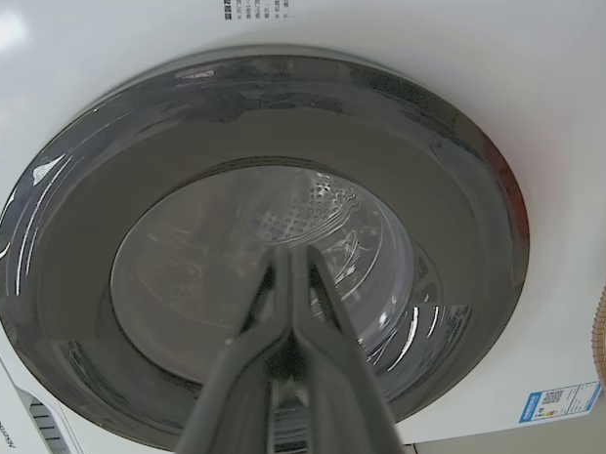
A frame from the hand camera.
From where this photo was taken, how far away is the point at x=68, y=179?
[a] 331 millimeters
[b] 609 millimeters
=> [a]
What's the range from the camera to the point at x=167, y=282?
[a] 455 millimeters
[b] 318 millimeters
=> [a]
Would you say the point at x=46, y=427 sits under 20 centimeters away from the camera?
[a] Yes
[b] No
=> [b]
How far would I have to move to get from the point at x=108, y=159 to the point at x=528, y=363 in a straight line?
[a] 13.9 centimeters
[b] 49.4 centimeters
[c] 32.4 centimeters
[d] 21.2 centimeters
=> [b]
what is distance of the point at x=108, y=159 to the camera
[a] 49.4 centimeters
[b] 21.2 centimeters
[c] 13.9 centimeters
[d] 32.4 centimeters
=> [d]
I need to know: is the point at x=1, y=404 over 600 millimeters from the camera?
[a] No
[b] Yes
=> [a]
